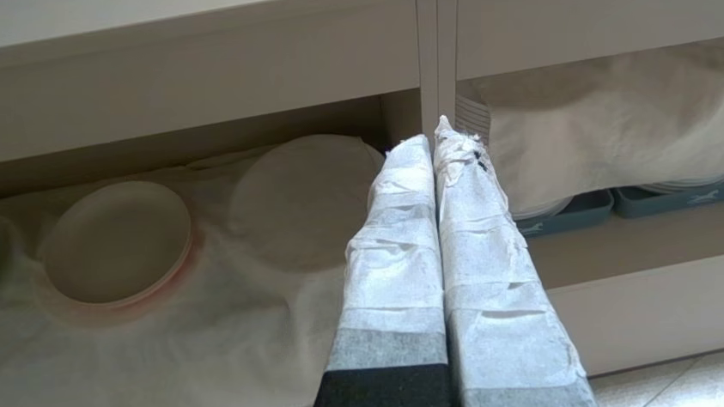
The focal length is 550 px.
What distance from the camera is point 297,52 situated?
1.296ft

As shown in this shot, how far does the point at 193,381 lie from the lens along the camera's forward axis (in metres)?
0.747

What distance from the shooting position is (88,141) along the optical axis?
436 mm

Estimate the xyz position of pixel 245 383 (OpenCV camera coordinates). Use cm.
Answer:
(-15.6, 24.0, 75.6)

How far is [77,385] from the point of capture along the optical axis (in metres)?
0.734

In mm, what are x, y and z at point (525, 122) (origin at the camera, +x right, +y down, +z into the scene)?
(190, -94, 634)

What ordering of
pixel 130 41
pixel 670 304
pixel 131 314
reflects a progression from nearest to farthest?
pixel 130 41
pixel 131 314
pixel 670 304

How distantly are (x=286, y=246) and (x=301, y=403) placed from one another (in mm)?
224

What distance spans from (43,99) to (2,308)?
47.4 centimetres

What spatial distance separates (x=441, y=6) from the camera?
1.252ft

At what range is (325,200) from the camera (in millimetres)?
776

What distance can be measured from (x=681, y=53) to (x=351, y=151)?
454 mm

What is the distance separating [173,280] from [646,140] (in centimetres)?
61.9

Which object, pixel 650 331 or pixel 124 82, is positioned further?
pixel 650 331

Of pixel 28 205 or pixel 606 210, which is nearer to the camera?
pixel 606 210

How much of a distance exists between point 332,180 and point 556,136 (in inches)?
12.42

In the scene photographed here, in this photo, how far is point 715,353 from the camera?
3.394 ft

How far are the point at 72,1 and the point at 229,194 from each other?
0.450 meters

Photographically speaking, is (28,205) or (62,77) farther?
(28,205)

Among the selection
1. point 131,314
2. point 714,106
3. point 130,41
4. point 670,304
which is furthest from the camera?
point 670,304

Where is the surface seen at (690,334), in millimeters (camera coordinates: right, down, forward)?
(561, 224, 925)

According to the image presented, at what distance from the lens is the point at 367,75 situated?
423 mm

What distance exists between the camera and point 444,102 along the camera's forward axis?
45.9 cm
